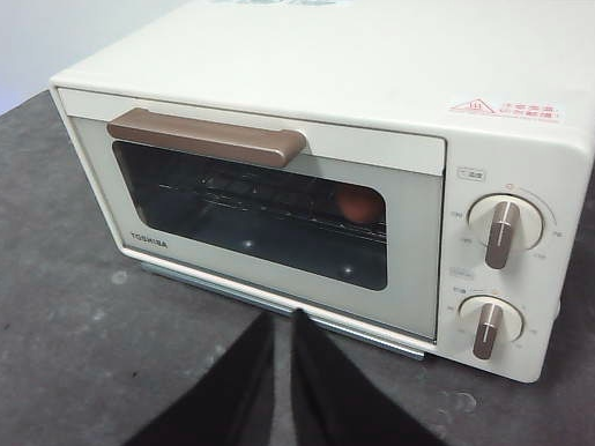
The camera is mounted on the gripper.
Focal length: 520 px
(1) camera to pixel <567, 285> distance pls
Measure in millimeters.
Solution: 437 millimeters
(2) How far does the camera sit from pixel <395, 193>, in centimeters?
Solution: 29.9 centimeters
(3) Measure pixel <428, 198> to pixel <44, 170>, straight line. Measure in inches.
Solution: 22.5 inches
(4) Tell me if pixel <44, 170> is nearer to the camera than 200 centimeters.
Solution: Yes
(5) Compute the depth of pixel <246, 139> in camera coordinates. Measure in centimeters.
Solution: 29.7 centimeters
